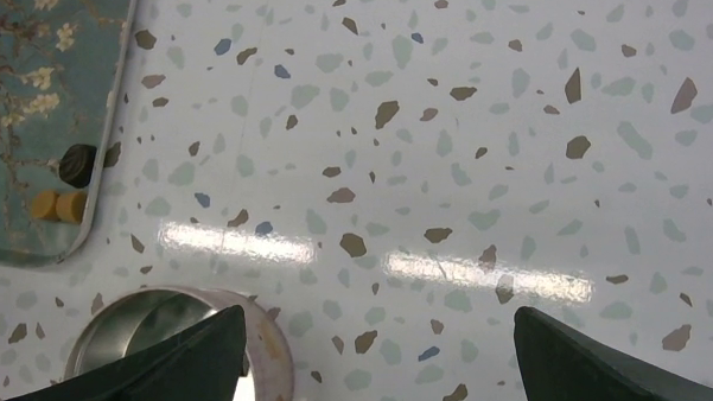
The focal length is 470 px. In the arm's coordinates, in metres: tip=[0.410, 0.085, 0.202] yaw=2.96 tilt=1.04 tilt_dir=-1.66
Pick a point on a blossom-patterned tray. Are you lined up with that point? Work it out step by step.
Blossom-patterned tray: pixel (61, 32)
Going straight down, the gripper lands at: (421, 329)
Gap right in the image: about -0.301 m
Gap up in the image: about 0.250 m
Image right, in the arm's axes = (cos(yaw), sin(yaw)) = (cos(2.96), sin(2.96)) = (-0.984, 0.181)
Image up, in the arm's axes = (-sin(yaw), cos(yaw)) = (-0.181, -0.984)
Move = gap right * image right + gap up * image up = -0.301 * (-0.984, 0.181) + 0.250 * (-0.181, -0.984) = (0.251, -0.300) m
New position = tip + move = (0.410, 0.085) + (0.251, -0.300) = (0.661, -0.215) m
Length of the move = sqrt(0.251^2 + (-0.300)^2) = 0.391 m
Lined up (within 0.02 m)? 0.391 >= 0.02, so no
